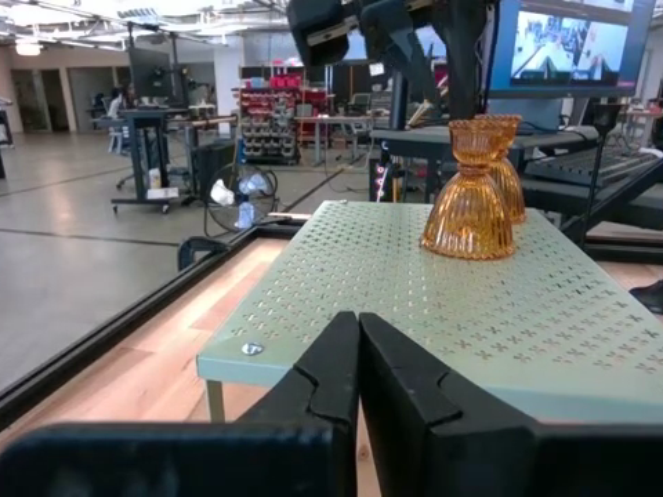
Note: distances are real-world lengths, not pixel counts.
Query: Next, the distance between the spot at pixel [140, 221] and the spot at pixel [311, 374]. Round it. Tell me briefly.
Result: It's about 3.3 m.
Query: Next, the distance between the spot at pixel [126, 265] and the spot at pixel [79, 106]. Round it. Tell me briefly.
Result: It's about 2.8 m.
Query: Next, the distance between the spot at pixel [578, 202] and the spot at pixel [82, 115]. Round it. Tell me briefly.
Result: It's about 4.9 m.
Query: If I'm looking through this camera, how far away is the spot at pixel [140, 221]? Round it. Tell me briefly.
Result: Depth: 3.1 m.
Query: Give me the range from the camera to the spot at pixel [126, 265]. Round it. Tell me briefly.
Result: Approximately 2.4 m.
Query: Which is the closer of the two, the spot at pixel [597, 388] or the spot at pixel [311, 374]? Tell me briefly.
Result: The spot at pixel [311, 374] is closer to the camera.
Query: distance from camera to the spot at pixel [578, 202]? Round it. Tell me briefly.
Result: It's about 0.7 m away.
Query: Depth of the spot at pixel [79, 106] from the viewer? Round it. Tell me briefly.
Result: Close to 4.4 m.
